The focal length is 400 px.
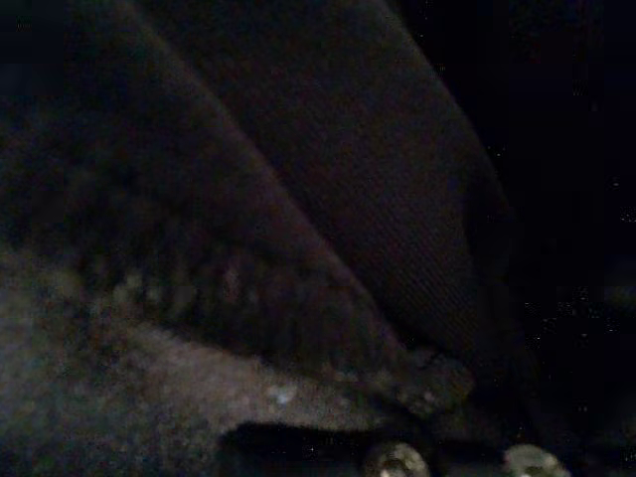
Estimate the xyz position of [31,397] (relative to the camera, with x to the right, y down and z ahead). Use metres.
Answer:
(-0.054, 0.031, 0.074)

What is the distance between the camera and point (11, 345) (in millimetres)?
62

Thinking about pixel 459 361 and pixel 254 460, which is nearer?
pixel 254 460

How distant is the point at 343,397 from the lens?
2.78 inches

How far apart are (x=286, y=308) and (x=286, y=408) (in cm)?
1.7

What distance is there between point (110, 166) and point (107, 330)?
2.8 centimetres

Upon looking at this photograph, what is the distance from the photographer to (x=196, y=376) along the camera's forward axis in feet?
0.224

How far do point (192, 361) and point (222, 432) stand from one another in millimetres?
13

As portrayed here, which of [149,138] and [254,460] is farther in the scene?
[149,138]

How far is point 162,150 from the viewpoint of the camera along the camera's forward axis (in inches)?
2.80

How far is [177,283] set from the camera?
69 mm

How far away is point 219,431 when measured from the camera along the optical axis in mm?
67

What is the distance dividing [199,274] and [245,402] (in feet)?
0.076

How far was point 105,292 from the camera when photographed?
6.8 centimetres

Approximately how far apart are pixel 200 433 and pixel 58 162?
50mm

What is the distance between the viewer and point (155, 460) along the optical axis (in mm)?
66

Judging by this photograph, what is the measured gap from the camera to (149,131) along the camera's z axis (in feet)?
0.232

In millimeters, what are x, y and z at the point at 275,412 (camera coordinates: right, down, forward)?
(-7, 31, 68)

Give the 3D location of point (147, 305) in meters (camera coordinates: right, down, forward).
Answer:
(-0.029, 0.012, 0.068)

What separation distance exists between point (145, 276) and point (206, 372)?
0.019 metres
